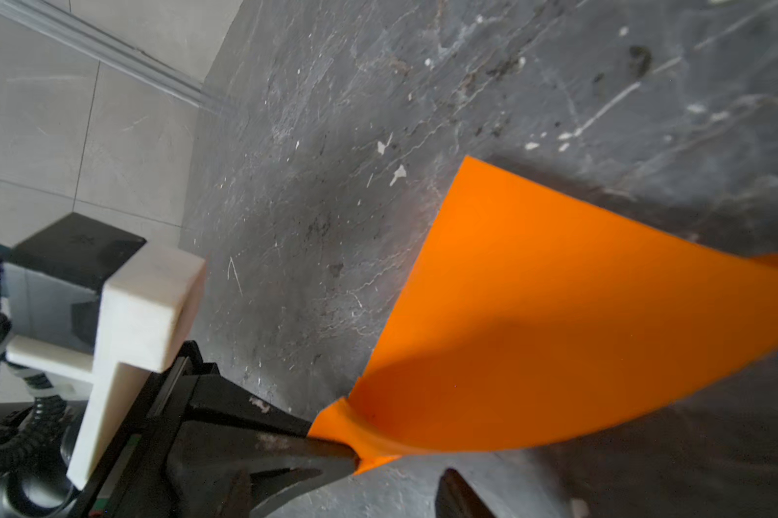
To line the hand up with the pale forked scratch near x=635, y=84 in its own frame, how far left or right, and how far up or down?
0.086 metres to the right, 0.095 metres up.
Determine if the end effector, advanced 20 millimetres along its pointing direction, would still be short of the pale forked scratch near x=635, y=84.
Yes.
